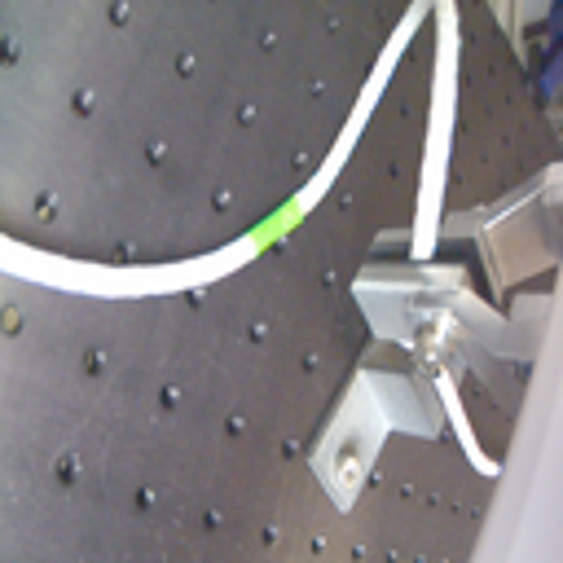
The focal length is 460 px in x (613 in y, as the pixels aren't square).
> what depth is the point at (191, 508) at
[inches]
approx. 5.5 inches
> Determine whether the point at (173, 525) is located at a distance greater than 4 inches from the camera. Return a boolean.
true
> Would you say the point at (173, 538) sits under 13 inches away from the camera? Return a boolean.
true
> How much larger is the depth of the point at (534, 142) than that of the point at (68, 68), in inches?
approx. 7.4 inches
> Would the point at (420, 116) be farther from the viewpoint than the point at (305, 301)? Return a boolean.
true
